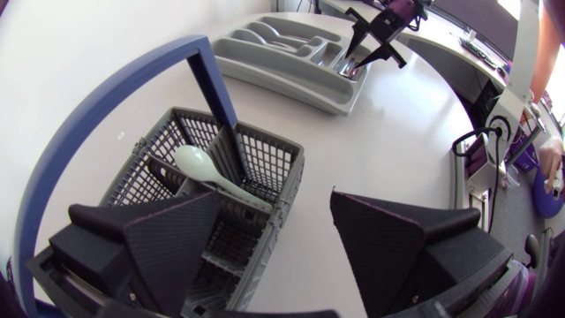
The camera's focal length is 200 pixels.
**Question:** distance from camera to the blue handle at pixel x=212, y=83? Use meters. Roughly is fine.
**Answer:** 0.13 meters.

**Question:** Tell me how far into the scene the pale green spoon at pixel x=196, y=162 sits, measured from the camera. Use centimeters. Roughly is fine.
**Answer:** 15 centimeters.

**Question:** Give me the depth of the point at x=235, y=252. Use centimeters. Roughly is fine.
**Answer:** 21 centimeters.

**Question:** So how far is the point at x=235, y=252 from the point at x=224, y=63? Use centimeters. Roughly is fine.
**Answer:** 34 centimeters.

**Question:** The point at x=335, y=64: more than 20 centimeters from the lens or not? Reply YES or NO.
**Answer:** YES.

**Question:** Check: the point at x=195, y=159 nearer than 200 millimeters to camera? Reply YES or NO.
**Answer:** YES.

